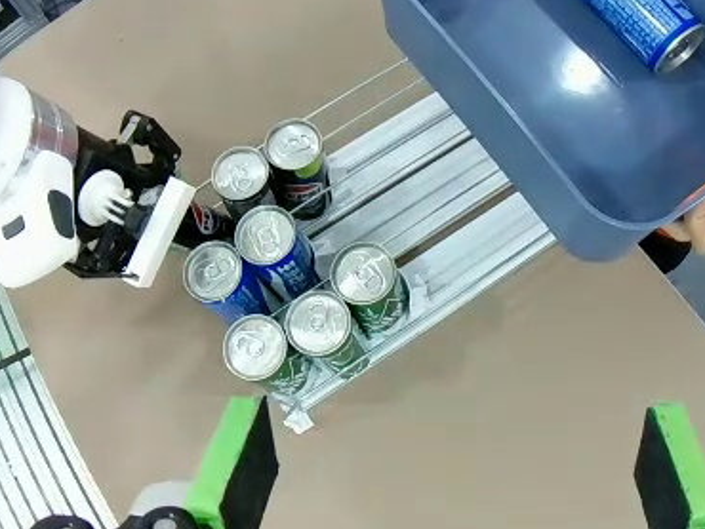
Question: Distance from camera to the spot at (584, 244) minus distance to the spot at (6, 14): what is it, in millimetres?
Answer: around -1401 mm

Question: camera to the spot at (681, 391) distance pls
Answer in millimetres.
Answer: around 601 mm

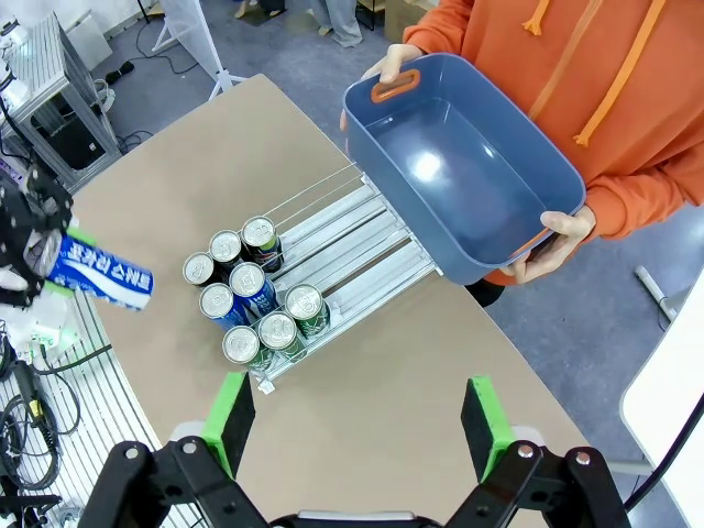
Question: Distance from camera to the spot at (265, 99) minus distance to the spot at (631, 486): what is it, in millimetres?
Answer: around -419 mm

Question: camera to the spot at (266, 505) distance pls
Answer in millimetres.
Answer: around 559 mm

